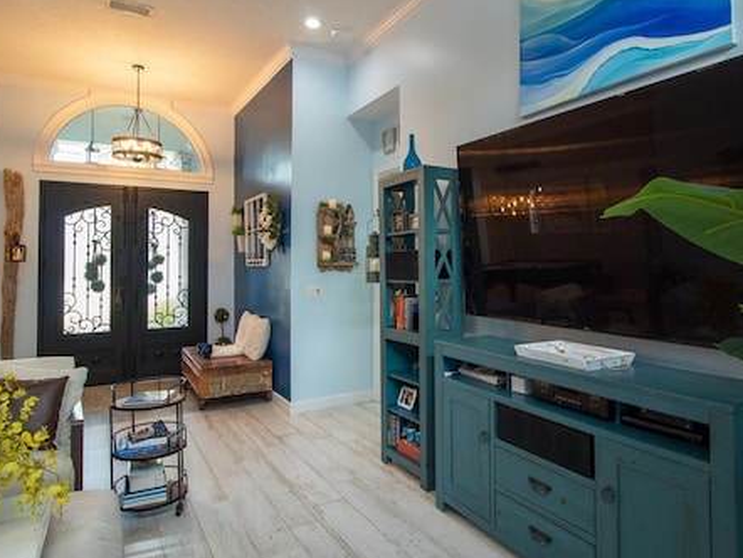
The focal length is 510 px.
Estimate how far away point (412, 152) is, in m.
3.327
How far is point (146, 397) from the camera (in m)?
2.854
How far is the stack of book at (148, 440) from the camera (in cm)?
275.0
